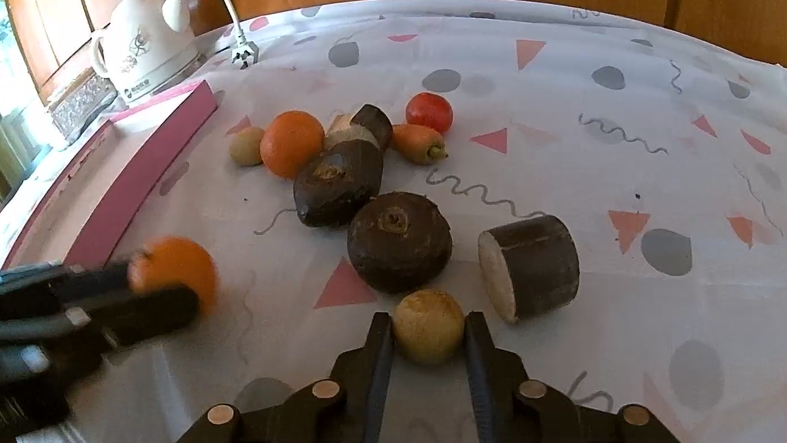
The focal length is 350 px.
<question>For a 0.01 m opening, is the small tan fruit @ 428,326 narrow enough?</question>
<answer>no</answer>
